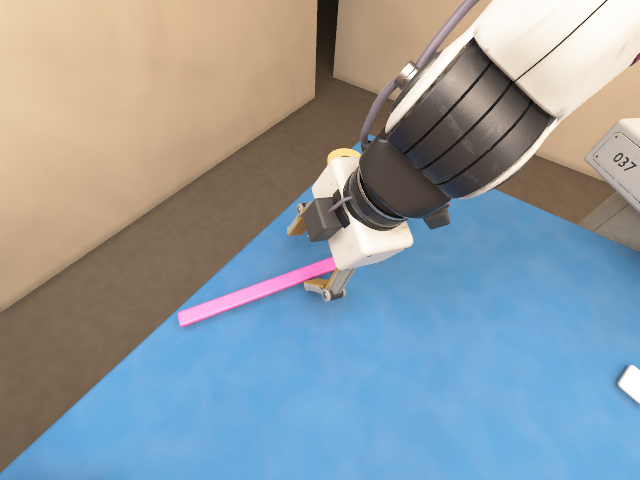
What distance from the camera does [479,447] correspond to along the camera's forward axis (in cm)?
31.9

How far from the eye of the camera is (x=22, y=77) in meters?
0.859

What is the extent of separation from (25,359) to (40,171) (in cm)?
65.9

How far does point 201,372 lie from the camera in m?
0.352

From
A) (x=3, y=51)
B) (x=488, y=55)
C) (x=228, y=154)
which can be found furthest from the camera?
(x=228, y=154)

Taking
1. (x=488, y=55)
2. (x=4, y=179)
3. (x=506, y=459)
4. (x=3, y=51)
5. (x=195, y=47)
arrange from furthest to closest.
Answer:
(x=195, y=47)
(x=4, y=179)
(x=3, y=51)
(x=506, y=459)
(x=488, y=55)

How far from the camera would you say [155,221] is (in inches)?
55.57

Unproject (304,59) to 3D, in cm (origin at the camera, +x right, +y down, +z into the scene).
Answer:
(-9.7, -112.6, 183.5)

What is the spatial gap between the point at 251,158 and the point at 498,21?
5.516 feet

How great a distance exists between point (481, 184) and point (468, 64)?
6.3 cm

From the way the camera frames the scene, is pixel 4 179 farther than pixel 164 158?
No

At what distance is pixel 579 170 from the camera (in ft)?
5.763

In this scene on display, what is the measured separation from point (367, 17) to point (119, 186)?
179.1 cm

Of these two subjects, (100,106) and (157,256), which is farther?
(157,256)

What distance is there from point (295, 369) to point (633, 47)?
37.4cm

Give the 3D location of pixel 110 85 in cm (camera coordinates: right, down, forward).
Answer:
(-74.8, -55.2, 105.0)

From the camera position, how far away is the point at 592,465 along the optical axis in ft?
1.031

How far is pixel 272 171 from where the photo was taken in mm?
1652

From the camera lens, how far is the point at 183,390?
340 mm

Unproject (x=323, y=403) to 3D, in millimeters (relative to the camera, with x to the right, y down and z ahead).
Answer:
(4, 188, 338)

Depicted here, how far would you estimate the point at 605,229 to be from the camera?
55.4 centimetres

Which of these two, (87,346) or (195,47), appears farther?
(195,47)

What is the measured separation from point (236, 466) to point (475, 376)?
29.1 centimetres
